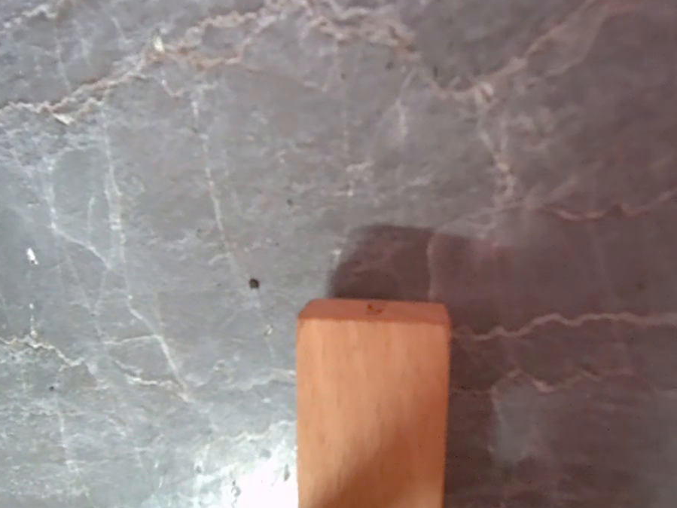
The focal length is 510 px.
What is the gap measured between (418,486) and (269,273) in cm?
4.6

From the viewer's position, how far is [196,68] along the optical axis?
0.100 m

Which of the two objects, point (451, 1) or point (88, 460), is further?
point (88, 460)

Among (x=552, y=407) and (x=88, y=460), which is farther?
(x=88, y=460)

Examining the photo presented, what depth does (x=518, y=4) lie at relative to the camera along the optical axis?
0.267 feet

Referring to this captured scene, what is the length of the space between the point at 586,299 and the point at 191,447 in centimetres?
8.6

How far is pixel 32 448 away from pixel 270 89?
0.102 m

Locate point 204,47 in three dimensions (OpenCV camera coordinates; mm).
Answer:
(-25, -36, 99)

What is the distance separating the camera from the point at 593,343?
8.2cm

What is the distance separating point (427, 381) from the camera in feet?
0.256

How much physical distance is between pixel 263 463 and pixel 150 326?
0.037 metres

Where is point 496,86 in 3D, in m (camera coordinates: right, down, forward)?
(0.026, -0.025, 0.083)

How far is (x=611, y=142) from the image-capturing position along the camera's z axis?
0.259 ft

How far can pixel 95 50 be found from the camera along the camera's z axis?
4.19 inches

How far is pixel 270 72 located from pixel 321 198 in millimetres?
23

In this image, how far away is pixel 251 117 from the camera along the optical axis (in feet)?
0.321

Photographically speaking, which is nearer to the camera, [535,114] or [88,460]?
[535,114]

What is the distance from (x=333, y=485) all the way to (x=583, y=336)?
0.048m

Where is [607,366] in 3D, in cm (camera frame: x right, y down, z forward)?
(4.5, 1.8, 8.2)

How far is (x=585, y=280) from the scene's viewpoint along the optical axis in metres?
0.082

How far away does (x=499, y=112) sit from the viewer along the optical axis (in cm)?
8.4
